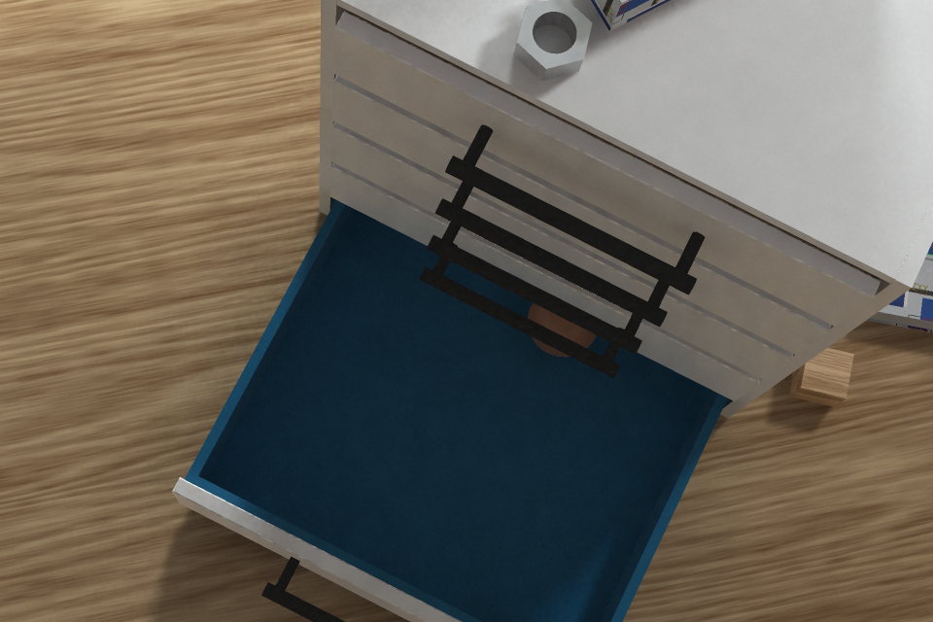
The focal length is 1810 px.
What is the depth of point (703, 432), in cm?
138.3
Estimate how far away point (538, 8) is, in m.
1.010
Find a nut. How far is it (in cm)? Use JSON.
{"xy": [562, 19], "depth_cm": 101.9}
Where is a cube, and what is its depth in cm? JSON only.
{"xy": [823, 378], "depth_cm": 143.8}
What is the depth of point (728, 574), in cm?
143.6
